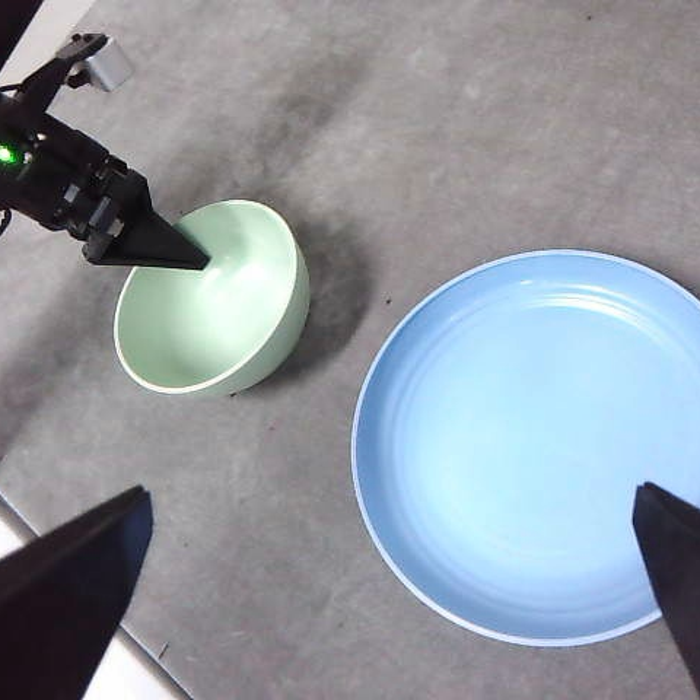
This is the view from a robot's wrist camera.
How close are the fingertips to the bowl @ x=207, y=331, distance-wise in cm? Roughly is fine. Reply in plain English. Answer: The bowl @ x=207, y=331 is located 36 centimetres from the end effector's fingertips.
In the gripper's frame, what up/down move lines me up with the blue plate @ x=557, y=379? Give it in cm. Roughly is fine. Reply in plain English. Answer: In the gripper's own frame, the vertical correction needed to align with the blue plate @ x=557, y=379 is 7 centimetres down.
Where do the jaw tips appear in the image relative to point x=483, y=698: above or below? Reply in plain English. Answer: The jaw tips appear above point x=483, y=698 in the image.
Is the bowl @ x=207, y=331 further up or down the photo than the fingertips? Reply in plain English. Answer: In the photo, the bowl @ x=207, y=331 appears further up.
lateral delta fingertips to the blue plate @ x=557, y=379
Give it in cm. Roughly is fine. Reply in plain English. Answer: The left/right displacement of the blue plate @ x=557, y=379 relative to the tool tip is 9 centimetres to the right.
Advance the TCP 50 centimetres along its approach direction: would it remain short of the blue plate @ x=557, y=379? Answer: No.
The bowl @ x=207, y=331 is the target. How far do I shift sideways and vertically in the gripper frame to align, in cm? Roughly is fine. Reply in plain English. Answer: The alignment correction needed for the bowl @ x=207, y=331 in the gripper's own frame is 13 centimetres to the left and 8 centimetres down.
